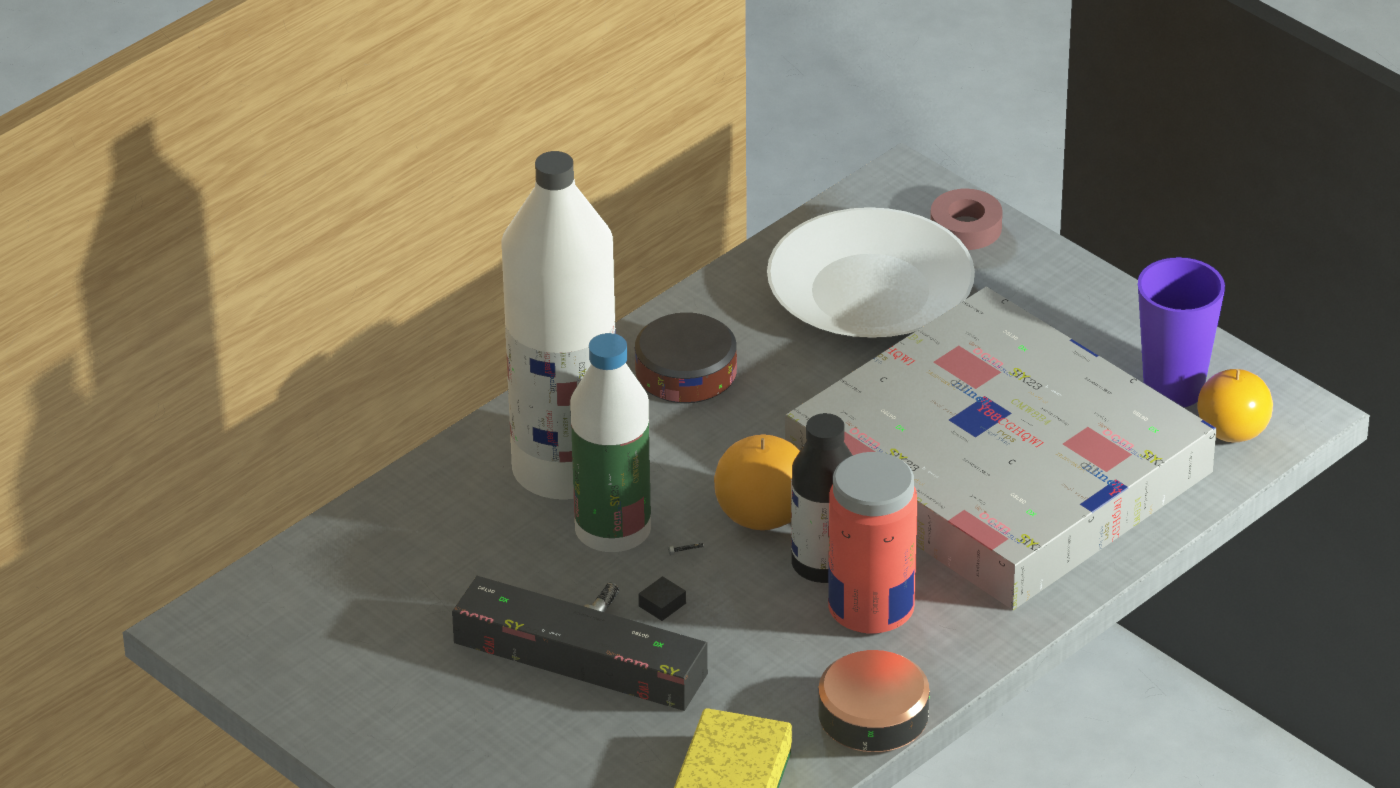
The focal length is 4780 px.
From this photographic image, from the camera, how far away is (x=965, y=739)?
4643 mm

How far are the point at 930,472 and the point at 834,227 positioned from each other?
0.365 m

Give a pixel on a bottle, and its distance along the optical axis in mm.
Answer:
[815, 494], 3746 mm

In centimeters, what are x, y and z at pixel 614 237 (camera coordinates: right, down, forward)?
(-7.8, -14.3, 436.0)

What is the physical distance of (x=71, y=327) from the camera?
3.877 metres

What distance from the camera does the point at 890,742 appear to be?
3647 mm

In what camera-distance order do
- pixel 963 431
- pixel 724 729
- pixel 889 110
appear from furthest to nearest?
pixel 889 110 > pixel 963 431 > pixel 724 729

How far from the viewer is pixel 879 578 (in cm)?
371.3

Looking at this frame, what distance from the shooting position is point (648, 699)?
12.145 feet

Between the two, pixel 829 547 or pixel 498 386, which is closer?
pixel 829 547

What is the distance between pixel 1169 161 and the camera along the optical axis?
4369 millimetres

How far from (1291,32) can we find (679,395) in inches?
25.72

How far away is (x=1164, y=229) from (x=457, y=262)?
67.9 centimetres

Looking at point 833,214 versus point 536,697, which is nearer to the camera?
point 536,697

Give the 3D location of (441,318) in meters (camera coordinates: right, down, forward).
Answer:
(-0.229, -0.067, 4.229)

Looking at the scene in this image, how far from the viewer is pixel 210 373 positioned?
403.2 cm

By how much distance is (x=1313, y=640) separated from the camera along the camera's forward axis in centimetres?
454.9

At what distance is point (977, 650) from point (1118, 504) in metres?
0.178
